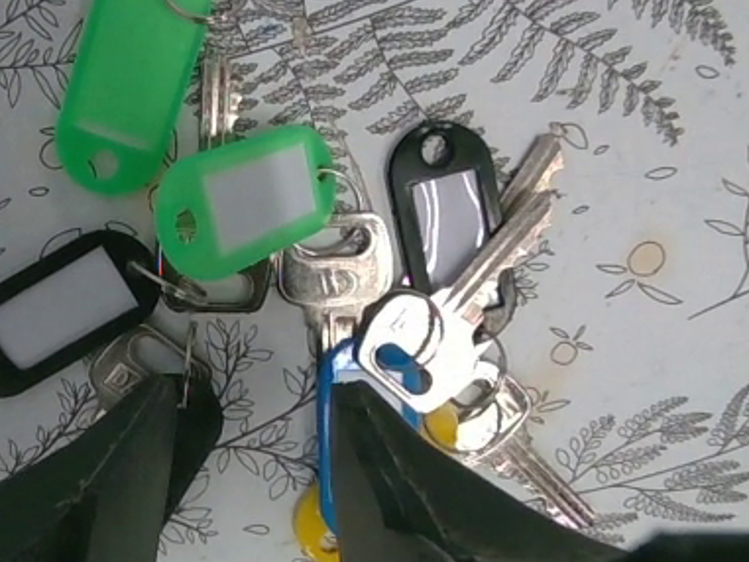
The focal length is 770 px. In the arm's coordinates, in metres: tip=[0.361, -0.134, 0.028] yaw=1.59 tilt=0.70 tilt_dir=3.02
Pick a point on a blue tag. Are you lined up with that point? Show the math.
Blue tag: pixel (390, 360)
Where the gripper would land if lowered straight down: (239, 372)
Error right in the picture ≈ 0.032 m
Error up in the picture ≈ 0.003 m
Picture right, in the arm's axes = (cos(yaw), sin(yaw)) = (cos(1.59), sin(1.59)) = (-0.019, 1.000)
Picture up, in the arm's axes = (-sin(yaw), cos(yaw)) = (-1.000, -0.019)
Move = error right · picture right + error up · picture up = 0.032 · (-0.019, 1.000) + 0.003 · (-1.000, -0.019) = (-0.004, 0.032) m
New position = tip + move = (0.361, -0.134) + (-0.004, 0.032) = (0.357, -0.102) m
Length of the move = √((-0.004)² + 0.032²) = 0.032 m
Lined up (within 0.02 m)? 0.032 ≥ 0.02, so no
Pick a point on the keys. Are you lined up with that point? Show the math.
Keys: pixel (337, 281)
Where the gripper would land if lowered straight down: (239, 372)
Error right in the picture ≈ 0.020 m
Error up in the picture ≈ 0.021 m
Picture right, in the arm's axes = (cos(yaw), sin(yaw)) = (cos(1.59), sin(1.59)) = (-0.019, 1.000)
Picture up, in the arm's axes = (-sin(yaw), cos(yaw)) = (-1.000, -0.019)
Move = error right · picture right + error up · picture up = 0.020 · (-0.019, 1.000) + 0.021 · (-1.000, -0.019) = (-0.021, 0.020) m
New position = tip + move = (0.361, -0.134) + (-0.021, 0.020) = (0.340, -0.114) m
Length of the move = √((-0.021)² + 0.020²) = 0.029 m
Lined up (within 0.02 m)? 0.029 ≥ 0.02, so no
